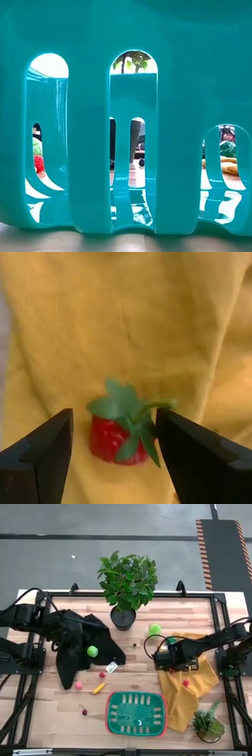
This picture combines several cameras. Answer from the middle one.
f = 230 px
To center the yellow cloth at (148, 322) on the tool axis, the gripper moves 0.014 m right and 0.043 m up.
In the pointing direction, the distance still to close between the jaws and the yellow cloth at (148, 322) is 0.011 m.
